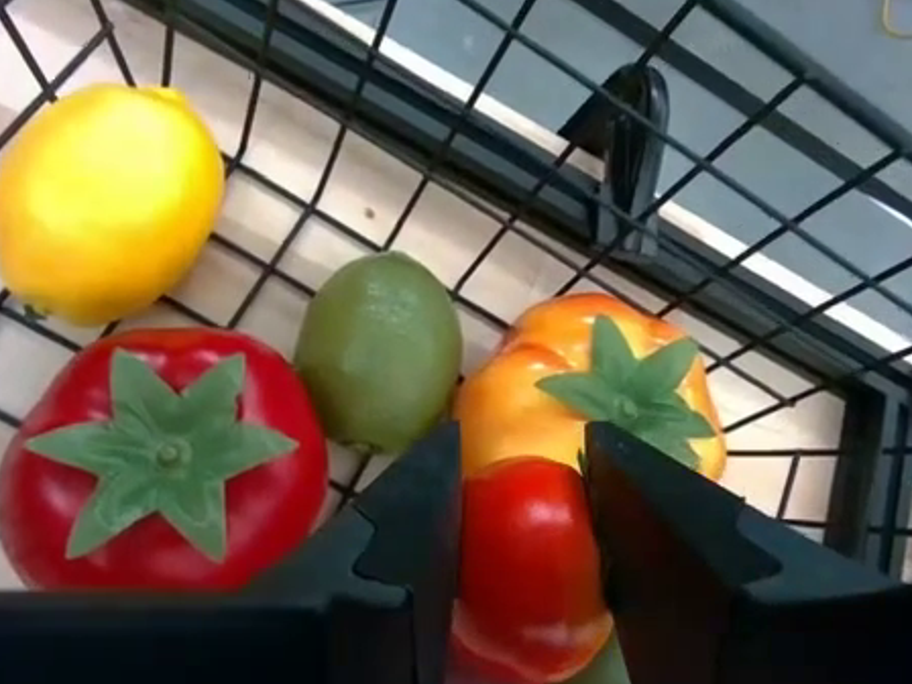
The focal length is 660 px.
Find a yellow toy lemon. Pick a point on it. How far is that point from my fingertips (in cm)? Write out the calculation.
Where the fingertips would meet: pixel (539, 457), depth ≈ 10.9 cm
Yellow toy lemon: pixel (108, 182), depth ≈ 16.0 cm
Ahead = object depth - fingertip depth = 16.0 - 10.9 = 5.1 cm
Right of the fingertips ≈ -10.0 cm
Down from the fingertips ≈ -5.8 cm
Straight-line distance = √(ahead² + right² + down²) = √(5.1² + (-10.0)² + (-5.8)²) = 12.6 cm
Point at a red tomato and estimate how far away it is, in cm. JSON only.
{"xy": [167, 499], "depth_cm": 12.8}
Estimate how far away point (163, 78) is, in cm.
20.4
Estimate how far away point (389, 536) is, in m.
0.068
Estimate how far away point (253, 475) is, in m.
0.138
